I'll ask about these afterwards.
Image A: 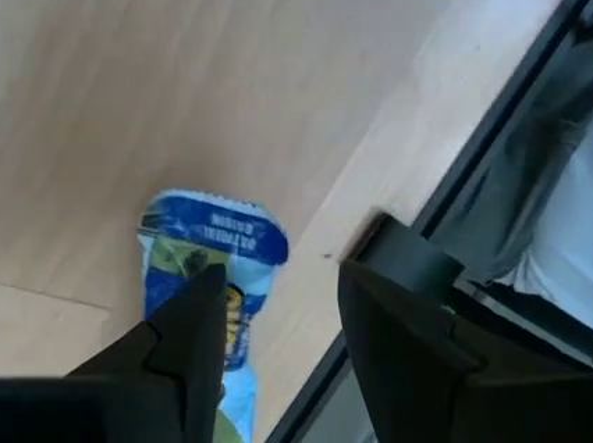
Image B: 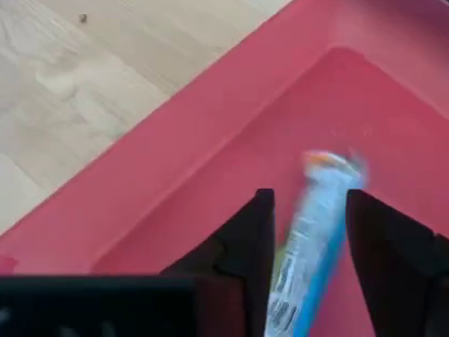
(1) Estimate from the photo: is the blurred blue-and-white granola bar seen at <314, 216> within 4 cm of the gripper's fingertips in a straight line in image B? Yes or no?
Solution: no
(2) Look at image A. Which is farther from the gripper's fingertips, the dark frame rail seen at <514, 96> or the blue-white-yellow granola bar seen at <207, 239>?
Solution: dark frame rail
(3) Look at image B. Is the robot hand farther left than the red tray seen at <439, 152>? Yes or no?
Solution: yes
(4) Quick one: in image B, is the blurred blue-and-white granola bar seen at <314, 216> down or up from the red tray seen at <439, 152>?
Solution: down
